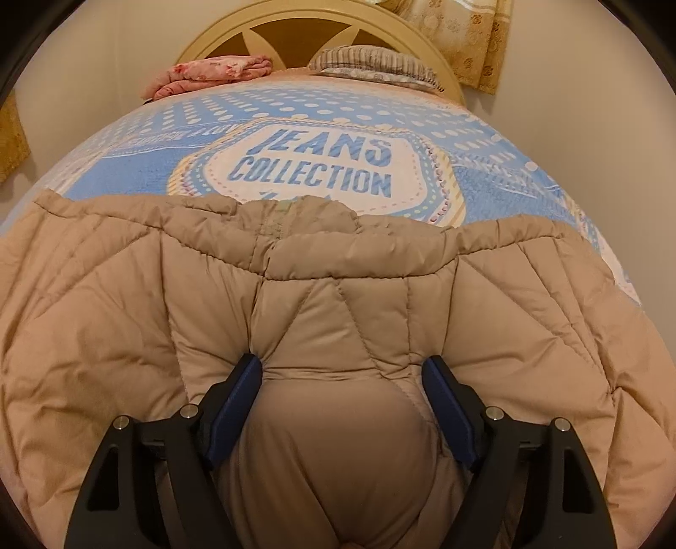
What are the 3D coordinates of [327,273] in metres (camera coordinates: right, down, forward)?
(-0.007, -0.008, 0.111)

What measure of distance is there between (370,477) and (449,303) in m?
0.082

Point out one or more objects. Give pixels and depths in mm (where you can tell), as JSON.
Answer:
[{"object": "cream headboard", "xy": [295, 25]}, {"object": "striped pillow", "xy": [372, 63]}, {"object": "folded pink cloth", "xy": [211, 76]}, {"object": "large beige quilted puffer jacket", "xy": [338, 295], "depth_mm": 108}]

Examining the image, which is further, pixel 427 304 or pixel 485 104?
pixel 485 104

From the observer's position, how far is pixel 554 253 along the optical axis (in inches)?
4.46

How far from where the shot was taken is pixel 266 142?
10.83 inches

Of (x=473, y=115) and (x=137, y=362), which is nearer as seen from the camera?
(x=137, y=362)

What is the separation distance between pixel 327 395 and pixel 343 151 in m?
0.268

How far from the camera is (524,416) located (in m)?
0.078

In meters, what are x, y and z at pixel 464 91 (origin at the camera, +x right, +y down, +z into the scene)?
(0.685, -1.126, 1.020)

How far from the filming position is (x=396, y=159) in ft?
0.900

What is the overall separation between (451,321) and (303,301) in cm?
6.6

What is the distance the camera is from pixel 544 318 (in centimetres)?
9.6

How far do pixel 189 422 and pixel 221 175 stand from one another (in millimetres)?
238

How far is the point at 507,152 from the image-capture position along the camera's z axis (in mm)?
414

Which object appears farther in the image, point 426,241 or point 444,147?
point 444,147

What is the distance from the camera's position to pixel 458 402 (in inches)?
2.90

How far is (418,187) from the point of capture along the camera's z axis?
241 millimetres
